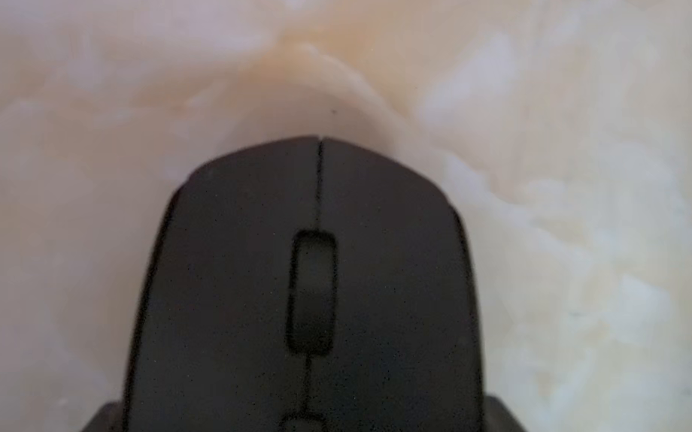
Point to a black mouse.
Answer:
(312, 244)

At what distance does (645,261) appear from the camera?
0.374 ft

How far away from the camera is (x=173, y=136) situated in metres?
0.099

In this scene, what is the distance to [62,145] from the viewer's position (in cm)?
9.5

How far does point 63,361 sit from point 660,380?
12.1 centimetres

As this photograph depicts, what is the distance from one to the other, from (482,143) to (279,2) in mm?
50

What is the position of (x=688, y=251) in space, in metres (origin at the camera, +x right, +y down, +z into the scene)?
(0.070, 0.006, 0.115)

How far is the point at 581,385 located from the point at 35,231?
0.114 metres

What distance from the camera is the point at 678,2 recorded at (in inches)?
4.37

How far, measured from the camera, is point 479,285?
11.1cm

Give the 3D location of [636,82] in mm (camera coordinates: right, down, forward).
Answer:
(60, -27, 111)

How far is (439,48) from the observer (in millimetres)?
105

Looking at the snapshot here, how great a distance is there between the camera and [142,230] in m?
0.099

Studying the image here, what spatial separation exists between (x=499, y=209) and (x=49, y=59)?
0.097 m

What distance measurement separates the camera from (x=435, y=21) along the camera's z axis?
104 mm
